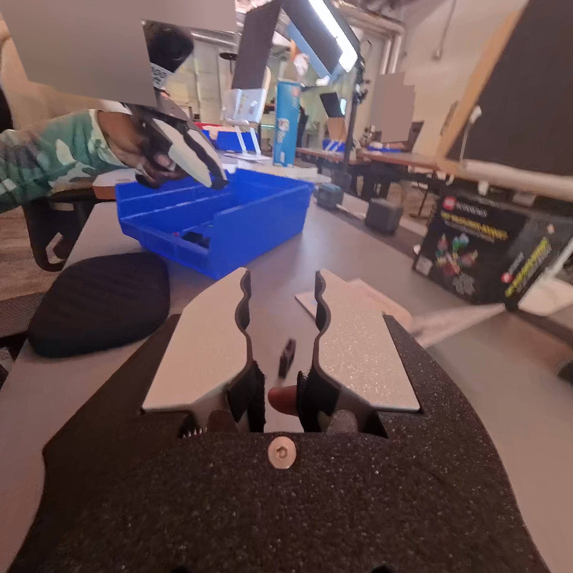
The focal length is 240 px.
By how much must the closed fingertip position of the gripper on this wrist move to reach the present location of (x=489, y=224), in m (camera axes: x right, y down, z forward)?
(0.266, -0.073, 0.169)

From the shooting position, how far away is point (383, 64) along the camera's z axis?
478.1cm

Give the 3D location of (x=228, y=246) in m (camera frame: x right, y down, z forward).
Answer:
(-0.081, -0.056, 0.334)

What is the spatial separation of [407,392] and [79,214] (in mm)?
1148

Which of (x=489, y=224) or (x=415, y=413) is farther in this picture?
(x=489, y=224)

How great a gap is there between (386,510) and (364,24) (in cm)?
636.7

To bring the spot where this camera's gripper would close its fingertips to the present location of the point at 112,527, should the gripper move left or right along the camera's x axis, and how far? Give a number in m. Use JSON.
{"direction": "left", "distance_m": 0.027}

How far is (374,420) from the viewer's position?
0.062 meters

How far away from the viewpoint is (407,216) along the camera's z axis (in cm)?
320.7

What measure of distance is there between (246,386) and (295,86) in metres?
0.920

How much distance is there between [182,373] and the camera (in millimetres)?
70

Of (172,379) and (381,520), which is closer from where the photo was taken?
(381,520)

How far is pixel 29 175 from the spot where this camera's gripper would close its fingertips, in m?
0.417

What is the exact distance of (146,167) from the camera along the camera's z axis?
1.069ft

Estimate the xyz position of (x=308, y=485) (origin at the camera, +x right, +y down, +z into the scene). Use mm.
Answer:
(4, 38, 45)

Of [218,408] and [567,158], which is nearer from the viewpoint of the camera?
[218,408]

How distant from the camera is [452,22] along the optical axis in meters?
3.802

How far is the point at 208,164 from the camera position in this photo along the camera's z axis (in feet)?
1.028

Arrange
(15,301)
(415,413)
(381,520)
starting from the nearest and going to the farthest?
1. (381,520)
2. (415,413)
3. (15,301)

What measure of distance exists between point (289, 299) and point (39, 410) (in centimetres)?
25.6

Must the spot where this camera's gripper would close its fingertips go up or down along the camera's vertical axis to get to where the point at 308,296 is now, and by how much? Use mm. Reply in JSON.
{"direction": "down", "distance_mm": 22}

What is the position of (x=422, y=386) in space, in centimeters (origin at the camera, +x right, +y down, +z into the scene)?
(3.9, 2.8, 6.8)

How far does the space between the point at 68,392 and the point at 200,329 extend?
0.204 metres

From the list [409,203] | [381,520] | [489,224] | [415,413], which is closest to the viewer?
[381,520]

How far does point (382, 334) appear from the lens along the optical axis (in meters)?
0.086

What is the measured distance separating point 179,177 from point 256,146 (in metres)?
1.048

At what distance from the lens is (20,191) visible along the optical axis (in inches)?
13.23
